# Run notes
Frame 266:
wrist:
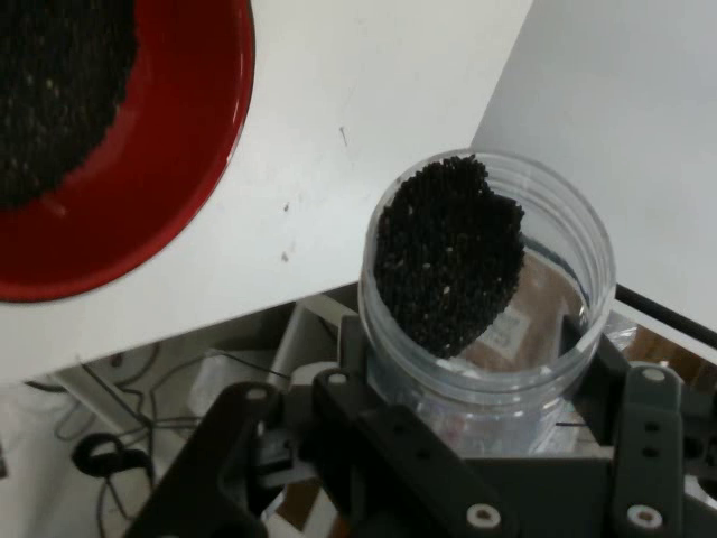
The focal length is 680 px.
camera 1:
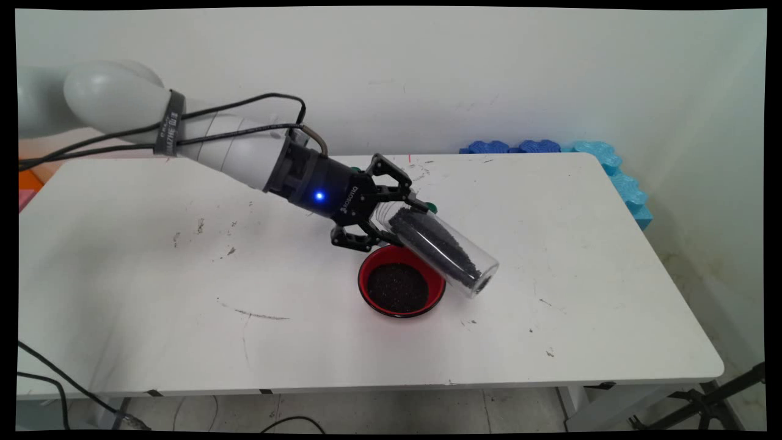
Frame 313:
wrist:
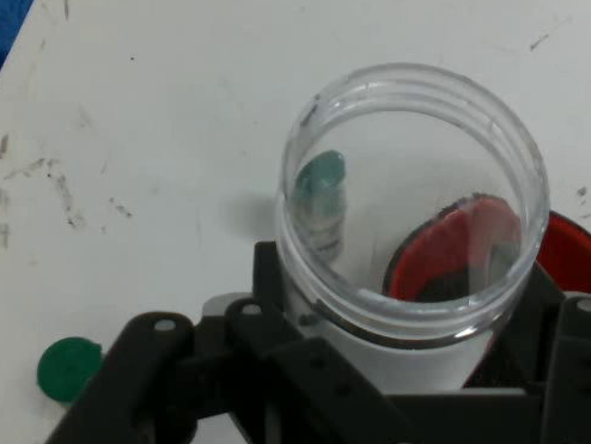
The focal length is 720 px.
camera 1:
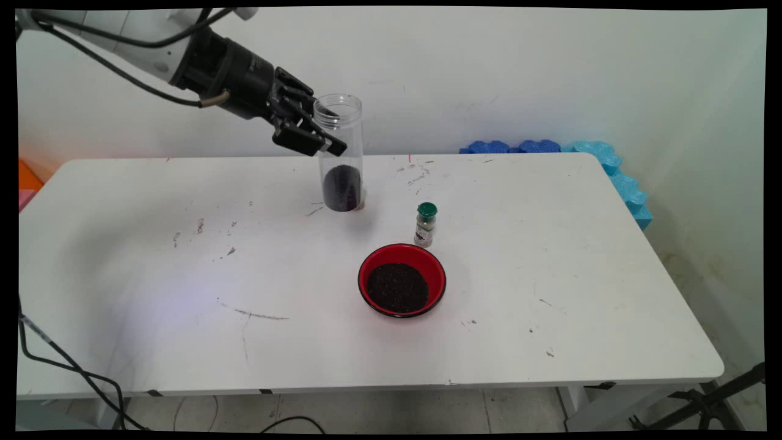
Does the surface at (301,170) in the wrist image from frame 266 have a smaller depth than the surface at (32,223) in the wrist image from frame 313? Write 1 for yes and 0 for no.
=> 1
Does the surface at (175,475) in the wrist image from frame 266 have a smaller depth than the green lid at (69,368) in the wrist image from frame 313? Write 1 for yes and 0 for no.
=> 1
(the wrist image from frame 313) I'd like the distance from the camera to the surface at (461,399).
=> 12.1 cm
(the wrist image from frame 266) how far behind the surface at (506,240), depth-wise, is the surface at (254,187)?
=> 25.8 cm
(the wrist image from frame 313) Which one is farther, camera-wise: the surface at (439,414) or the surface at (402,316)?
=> the surface at (402,316)
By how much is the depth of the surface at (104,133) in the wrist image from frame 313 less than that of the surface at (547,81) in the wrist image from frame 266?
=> 38.7 cm
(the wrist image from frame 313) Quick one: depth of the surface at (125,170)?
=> 57.7 cm
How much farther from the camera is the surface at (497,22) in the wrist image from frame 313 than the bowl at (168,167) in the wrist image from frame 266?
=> 32.0 cm
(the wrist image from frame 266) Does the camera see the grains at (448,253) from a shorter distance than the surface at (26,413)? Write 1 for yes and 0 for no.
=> 1
